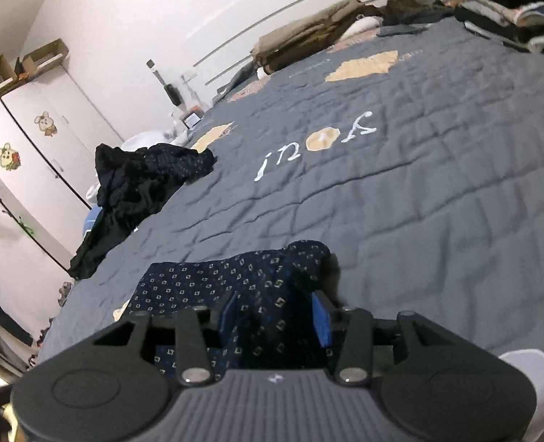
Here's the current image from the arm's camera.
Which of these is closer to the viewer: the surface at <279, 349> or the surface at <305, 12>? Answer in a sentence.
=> Checking the surface at <279, 349> against the surface at <305, 12>, the one with less depth is the surface at <279, 349>.
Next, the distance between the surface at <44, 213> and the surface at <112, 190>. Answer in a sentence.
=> The distance separating the surface at <44, 213> and the surface at <112, 190> is roughly 1522 millimeters.
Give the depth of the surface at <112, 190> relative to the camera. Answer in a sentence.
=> By my estimate, the surface at <112, 190> is 628 millimeters from the camera.
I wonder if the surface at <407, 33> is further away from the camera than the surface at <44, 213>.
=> No.
